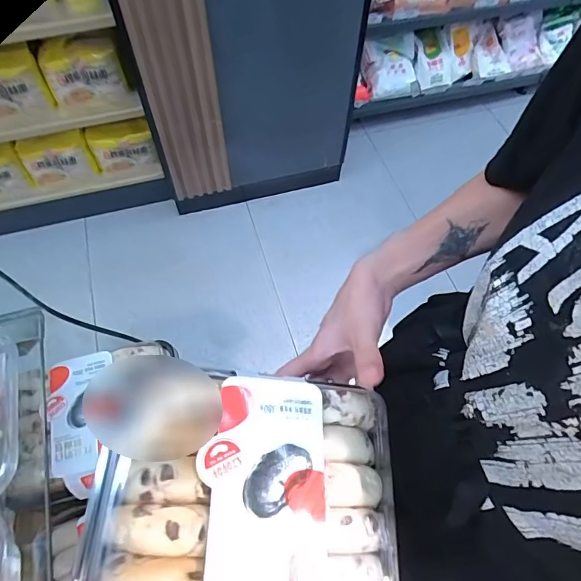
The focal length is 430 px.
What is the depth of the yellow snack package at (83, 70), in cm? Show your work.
Endpoints: (44, 77), (119, 58)
True size ≈ 19.6 cm
Size in pixels = sqrt((119 - 44)^2 + (77 - 58)^2) = 77 px
Distance = focal length * true size / size in pixels = 430 * 19.6 / 77 = 109.5 cm
